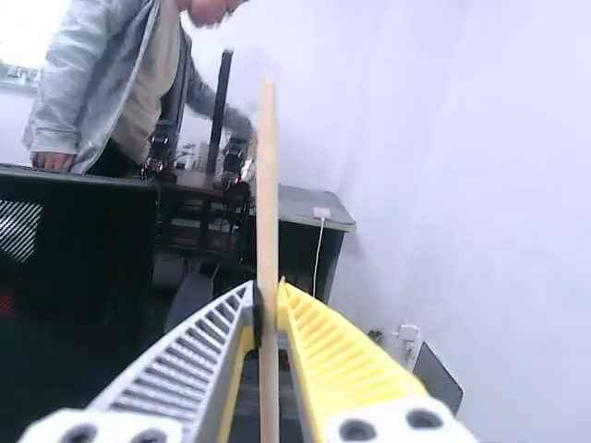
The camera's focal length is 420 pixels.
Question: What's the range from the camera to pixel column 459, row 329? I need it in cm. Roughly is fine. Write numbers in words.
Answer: one hundred twenty-nine centimetres

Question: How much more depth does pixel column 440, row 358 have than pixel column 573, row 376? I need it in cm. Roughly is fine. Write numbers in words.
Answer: fifty-two centimetres

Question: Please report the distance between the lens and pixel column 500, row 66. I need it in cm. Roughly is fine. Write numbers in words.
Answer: one hundred sixteen centimetres

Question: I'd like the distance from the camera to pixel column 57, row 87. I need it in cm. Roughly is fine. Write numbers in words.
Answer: ninety-one centimetres

